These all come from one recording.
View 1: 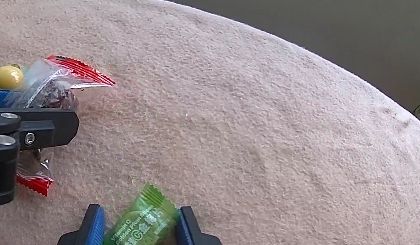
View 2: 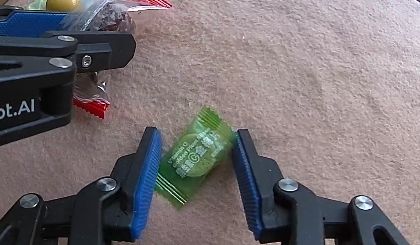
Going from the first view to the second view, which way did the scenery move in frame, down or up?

up

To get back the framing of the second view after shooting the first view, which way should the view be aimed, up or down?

down

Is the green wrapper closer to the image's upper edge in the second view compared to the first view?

yes

